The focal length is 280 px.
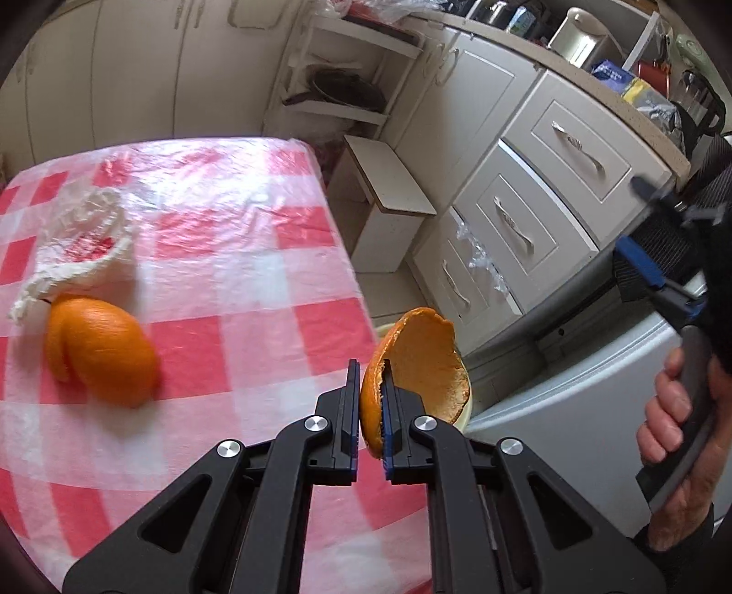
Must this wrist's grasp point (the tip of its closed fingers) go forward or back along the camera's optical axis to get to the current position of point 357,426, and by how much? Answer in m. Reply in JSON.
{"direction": "back", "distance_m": 0.048}

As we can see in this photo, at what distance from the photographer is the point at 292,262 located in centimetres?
23.2

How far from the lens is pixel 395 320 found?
31.48 inches

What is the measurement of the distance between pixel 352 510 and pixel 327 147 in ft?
3.331

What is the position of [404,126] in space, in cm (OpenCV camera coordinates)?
(13.2, -55.6, 79.4)

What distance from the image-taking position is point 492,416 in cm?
50.9

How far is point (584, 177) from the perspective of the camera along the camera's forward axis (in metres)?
0.364

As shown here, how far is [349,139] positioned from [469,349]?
2.364 feet

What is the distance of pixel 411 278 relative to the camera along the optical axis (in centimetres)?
91.5

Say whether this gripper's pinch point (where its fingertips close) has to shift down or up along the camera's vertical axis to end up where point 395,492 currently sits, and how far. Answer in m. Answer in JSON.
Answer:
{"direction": "down", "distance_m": 0.095}

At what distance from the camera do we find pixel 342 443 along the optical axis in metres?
0.076

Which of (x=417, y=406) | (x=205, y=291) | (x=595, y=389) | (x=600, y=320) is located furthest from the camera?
(x=600, y=320)

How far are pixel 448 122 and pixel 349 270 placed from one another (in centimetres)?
63.9

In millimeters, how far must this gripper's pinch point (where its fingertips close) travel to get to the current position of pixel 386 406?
40

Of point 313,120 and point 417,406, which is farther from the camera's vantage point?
point 313,120

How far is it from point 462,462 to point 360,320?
16.6 cm

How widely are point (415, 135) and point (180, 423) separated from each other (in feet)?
2.922

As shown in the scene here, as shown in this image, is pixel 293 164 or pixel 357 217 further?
pixel 357 217

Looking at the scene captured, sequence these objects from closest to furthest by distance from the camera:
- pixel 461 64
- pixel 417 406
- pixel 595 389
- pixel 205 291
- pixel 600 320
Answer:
1. pixel 417 406
2. pixel 205 291
3. pixel 595 389
4. pixel 461 64
5. pixel 600 320

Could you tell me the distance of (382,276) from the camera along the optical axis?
87.3cm

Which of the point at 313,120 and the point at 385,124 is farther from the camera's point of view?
the point at 385,124

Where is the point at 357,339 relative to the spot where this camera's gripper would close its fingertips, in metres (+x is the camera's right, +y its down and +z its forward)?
(-0.005, -0.002, 0.083)

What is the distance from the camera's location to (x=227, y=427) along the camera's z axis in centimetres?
14.4

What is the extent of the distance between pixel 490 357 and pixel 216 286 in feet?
2.893

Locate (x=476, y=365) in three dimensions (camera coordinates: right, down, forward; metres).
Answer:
(0.354, 0.217, 0.823)

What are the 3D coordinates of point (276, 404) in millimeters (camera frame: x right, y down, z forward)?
(-56, 69, 165)

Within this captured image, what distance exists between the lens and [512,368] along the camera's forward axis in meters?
0.874
